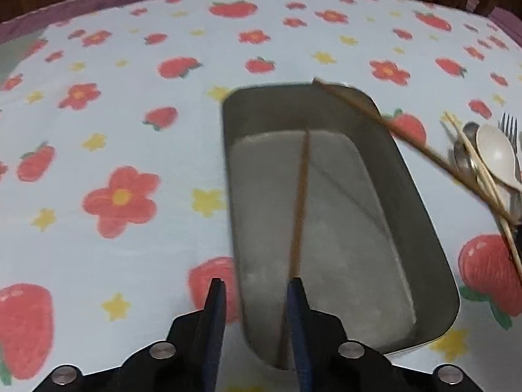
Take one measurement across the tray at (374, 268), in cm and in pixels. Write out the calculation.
Real span ~ 13.6 cm
Edges: (231, 229), (425, 208)
Span in the image = sqrt((425 - 231)**2 + (229 - 208)**2) = 195 px
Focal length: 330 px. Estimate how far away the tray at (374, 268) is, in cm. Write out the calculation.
Depth = focal length * real span / span in the image = 330 * 13.6 / 195 = 23.0 cm
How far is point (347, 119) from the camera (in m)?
0.279
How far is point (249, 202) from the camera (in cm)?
25.2
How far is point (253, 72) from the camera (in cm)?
35.7
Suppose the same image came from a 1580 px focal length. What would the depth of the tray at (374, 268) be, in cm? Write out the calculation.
Depth = focal length * real span / span in the image = 1580 * 13.6 / 195 = 110.2 cm
